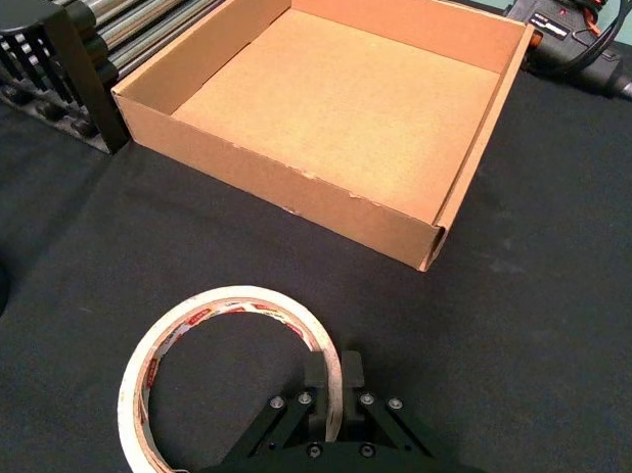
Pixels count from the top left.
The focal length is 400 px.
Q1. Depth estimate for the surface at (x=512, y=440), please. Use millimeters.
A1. 166 millimeters

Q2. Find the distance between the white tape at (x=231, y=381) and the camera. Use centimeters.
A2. 17.8 centimeters

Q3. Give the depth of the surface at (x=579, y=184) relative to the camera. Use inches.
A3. 9.7 inches

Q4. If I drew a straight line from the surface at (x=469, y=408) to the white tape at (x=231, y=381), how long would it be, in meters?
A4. 0.105 meters

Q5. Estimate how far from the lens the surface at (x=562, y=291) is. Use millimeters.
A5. 205 millimeters

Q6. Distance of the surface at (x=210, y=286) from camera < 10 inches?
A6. yes

